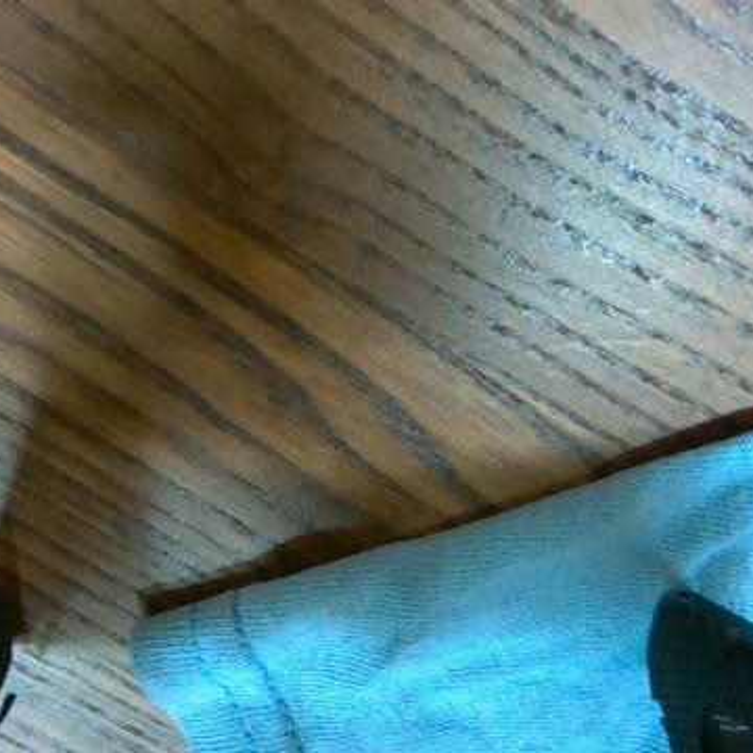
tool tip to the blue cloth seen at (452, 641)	1.7 centimetres
